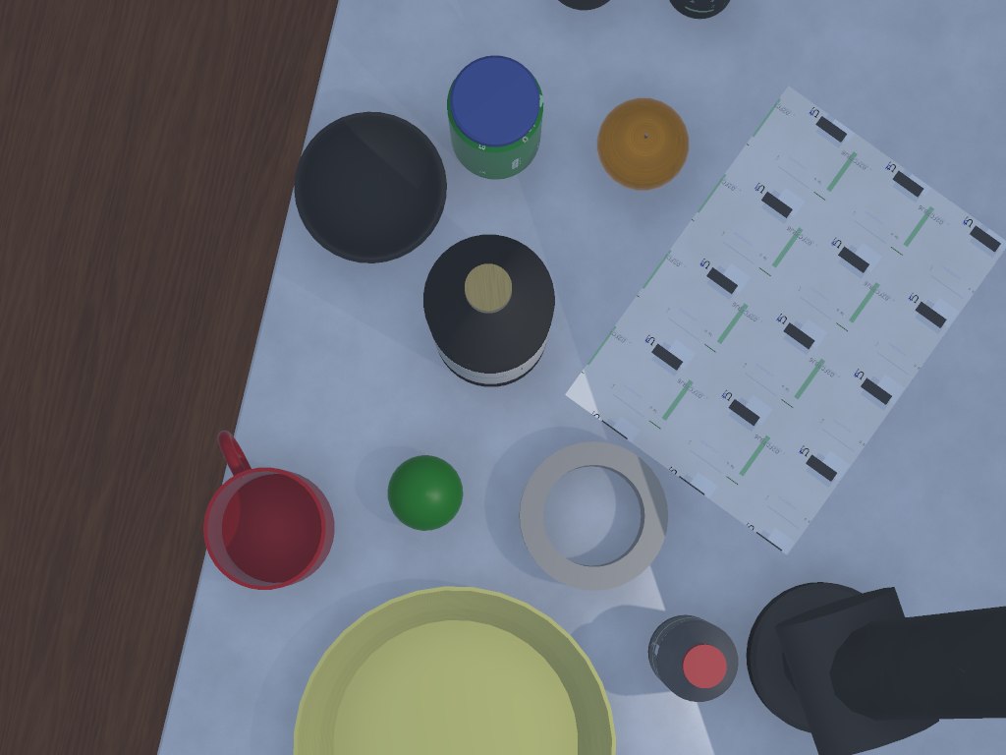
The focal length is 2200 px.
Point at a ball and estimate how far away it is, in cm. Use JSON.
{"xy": [424, 493], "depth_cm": 163.3}
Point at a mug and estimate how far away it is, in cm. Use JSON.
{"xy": [266, 524], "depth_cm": 168.5}
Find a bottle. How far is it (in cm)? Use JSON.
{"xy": [489, 309], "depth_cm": 138.7}
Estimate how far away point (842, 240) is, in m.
1.70
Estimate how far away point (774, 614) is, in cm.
164.9
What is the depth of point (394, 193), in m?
1.70
